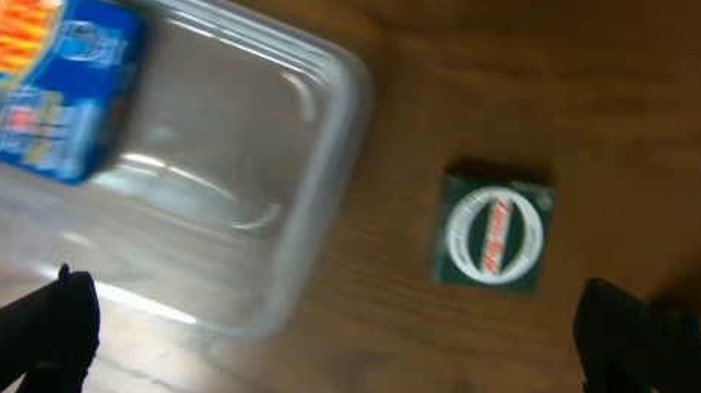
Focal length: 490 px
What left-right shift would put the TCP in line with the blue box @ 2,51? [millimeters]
180 mm left
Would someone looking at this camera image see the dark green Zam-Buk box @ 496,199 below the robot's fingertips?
no
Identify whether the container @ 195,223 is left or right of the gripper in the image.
left
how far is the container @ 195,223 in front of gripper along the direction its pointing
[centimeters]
17.9 cm
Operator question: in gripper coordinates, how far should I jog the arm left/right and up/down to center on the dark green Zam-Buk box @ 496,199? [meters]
0.092 m right, 0.078 m down
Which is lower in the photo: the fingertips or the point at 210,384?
the point at 210,384
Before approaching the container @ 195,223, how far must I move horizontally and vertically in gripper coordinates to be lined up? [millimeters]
88 mm left, 102 mm down
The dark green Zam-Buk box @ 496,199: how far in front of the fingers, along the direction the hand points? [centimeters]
16.8 cm
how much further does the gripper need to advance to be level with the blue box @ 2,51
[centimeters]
18.1 cm
